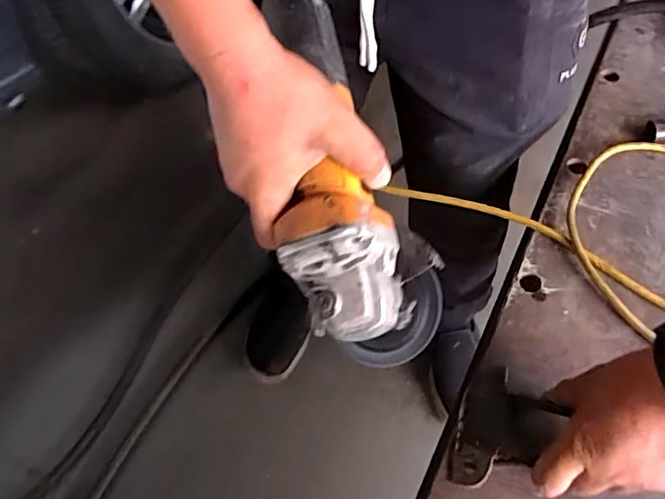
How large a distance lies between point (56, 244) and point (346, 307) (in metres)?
1.119

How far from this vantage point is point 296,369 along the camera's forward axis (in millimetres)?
1037

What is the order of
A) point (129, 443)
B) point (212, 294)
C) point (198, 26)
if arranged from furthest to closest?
1. point (212, 294)
2. point (129, 443)
3. point (198, 26)

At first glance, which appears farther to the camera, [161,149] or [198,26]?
[161,149]

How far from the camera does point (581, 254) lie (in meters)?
0.513

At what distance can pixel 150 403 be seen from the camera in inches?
40.49

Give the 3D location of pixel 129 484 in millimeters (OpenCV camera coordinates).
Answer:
(-328, 384, 958)

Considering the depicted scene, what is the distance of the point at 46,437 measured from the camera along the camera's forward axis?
128.9 centimetres

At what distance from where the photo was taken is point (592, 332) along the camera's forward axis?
1.607 feet

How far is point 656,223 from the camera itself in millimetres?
539

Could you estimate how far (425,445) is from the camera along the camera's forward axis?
3.287ft

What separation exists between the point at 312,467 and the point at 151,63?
86.5 centimetres

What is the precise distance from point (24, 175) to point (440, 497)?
1148 millimetres

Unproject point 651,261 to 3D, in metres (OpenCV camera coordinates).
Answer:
(0.317, 0.012, 0.518)

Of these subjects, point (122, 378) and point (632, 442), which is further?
point (122, 378)

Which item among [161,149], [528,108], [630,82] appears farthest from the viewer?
[161,149]

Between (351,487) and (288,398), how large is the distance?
191mm

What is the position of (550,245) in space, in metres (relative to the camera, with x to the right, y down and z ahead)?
(0.218, -0.004, 0.530)

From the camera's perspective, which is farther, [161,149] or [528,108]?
[161,149]

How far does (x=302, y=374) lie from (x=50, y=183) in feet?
2.367

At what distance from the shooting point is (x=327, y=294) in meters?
0.373

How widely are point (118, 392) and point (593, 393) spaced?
0.900 m

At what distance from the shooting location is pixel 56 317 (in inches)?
51.89
